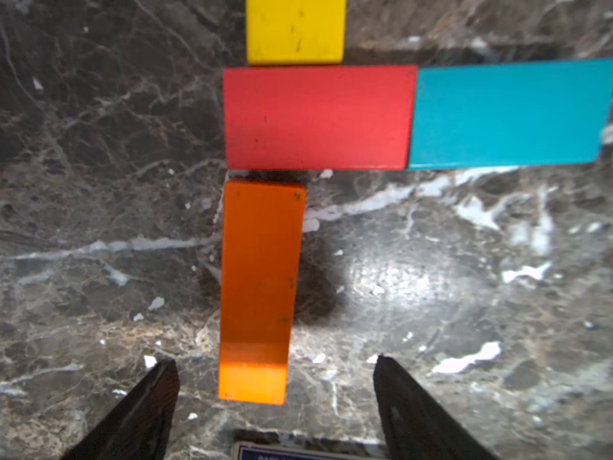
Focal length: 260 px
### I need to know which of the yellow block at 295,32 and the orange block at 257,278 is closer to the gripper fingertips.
the orange block

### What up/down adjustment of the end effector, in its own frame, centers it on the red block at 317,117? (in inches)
3.1 in up

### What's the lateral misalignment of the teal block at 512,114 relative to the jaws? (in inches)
3.0 in to the right

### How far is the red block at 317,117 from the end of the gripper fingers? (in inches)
3.3 in

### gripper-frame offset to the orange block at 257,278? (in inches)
0.2 in to the left, 1.0 in up and 0.6 in forward

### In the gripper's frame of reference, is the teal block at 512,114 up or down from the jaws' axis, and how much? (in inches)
3.2 in up

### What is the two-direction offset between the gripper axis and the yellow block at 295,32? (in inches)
0.3 in to the right and 4.0 in up

